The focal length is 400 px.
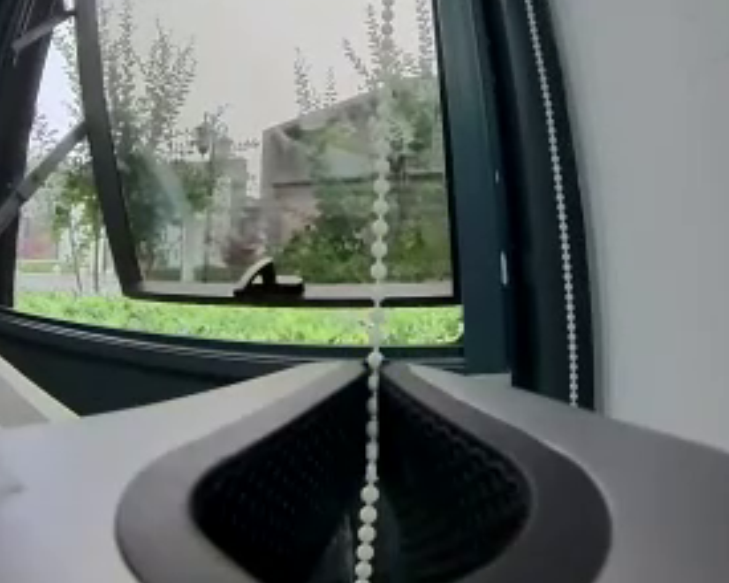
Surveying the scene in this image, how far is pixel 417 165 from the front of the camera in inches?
22.14

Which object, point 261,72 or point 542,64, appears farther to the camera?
point 261,72

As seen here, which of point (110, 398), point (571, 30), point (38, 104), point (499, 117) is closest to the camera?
point (571, 30)

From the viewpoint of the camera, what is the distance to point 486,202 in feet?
0.935

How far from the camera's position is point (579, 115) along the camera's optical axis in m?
0.220

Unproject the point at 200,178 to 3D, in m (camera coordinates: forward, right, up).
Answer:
(0.647, -0.286, 0.183)

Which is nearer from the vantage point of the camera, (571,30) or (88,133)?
(571,30)

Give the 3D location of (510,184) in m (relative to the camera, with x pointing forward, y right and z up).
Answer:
(0.286, 0.112, 0.078)

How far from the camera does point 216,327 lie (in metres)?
0.777

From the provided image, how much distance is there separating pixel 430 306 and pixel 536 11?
48.2 cm

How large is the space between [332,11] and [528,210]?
454 mm

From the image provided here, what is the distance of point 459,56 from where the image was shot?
27.8 centimetres

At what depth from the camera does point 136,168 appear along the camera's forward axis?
661mm

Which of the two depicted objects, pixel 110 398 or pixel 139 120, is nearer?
pixel 110 398

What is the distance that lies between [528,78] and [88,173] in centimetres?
79.2

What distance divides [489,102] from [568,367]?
0.203 m

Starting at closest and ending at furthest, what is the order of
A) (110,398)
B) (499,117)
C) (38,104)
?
(499,117) < (110,398) < (38,104)

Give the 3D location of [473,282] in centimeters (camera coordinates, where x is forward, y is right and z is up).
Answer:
(29.2, 7.9, 0.5)

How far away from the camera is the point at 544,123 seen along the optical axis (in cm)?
23.8

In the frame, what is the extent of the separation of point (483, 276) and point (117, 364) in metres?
0.343

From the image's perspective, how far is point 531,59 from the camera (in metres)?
0.234

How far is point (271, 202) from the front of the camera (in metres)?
0.641

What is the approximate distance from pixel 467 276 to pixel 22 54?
752mm
